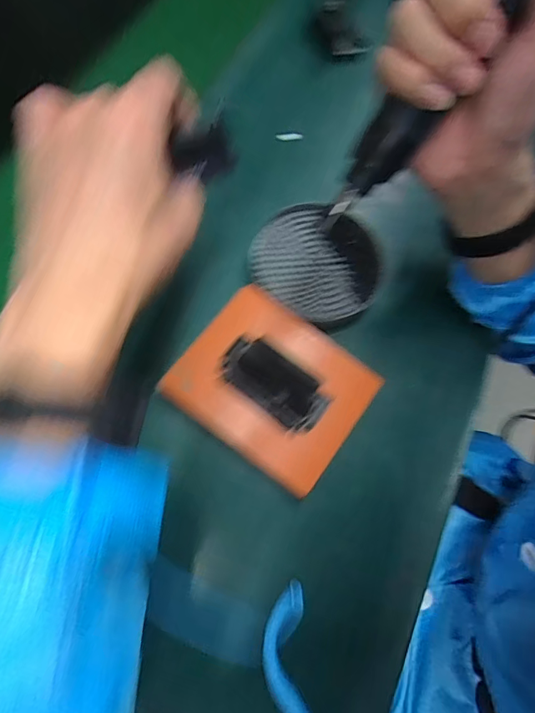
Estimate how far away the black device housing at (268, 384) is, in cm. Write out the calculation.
Endpoints: (229, 347), (319, 419)
Physical size ≈ 9.1 cm
Size in pixels = √((319 − 229)² + (419 − 347)²) = 115 px
Focal length ≈ 410 px
Distance = focal length × physical size ÷ size in pixels = 410 × 9.1 ÷ 115 = 32.4 cm
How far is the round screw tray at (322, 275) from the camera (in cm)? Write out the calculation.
Endpoints: (266, 224), (372, 301)
Physical size ≈ 11.5 cm
Size in pixels = √((372 − 266)² + (301 − 224)²) = 131 px
Distance = focal length × physical size ÷ size in pixels = 410 × 11.5 ÷ 131 = 36.0 cm
